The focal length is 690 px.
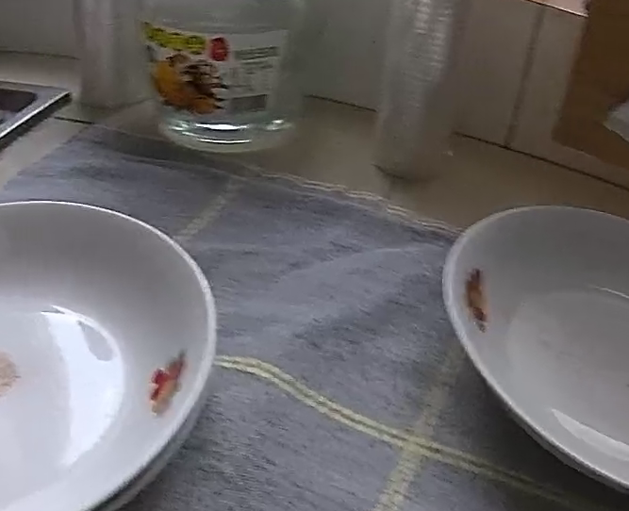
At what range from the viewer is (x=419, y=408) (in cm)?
27.7

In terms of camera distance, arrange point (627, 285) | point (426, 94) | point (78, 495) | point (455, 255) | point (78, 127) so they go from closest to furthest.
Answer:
1. point (78, 495)
2. point (455, 255)
3. point (627, 285)
4. point (426, 94)
5. point (78, 127)

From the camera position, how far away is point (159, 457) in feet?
0.664

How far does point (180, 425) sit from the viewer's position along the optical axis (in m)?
0.209

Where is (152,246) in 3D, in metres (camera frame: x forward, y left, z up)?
(0.286, 0.066, 0.005)

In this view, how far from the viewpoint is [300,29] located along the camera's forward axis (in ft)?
1.328

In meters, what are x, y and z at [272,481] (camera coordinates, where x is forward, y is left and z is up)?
(0.240, 0.015, -0.079)

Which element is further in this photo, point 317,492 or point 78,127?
point 78,127

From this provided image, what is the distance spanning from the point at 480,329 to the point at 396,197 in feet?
0.439

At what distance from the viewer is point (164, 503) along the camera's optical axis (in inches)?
8.77

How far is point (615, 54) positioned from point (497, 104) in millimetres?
127

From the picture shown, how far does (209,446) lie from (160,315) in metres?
0.058

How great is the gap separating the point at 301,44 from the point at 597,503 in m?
0.300

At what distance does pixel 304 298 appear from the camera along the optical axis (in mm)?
314

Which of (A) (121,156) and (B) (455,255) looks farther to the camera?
(A) (121,156)

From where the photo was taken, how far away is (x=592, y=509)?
24.4cm

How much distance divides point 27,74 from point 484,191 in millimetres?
370

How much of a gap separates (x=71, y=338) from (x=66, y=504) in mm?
96

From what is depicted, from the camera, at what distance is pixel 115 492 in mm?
190

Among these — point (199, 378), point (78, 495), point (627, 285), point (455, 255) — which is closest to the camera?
point (78, 495)

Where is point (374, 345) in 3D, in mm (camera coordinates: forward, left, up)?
(302, -26, -38)

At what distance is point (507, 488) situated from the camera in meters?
0.248

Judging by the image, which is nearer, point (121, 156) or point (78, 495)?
point (78, 495)
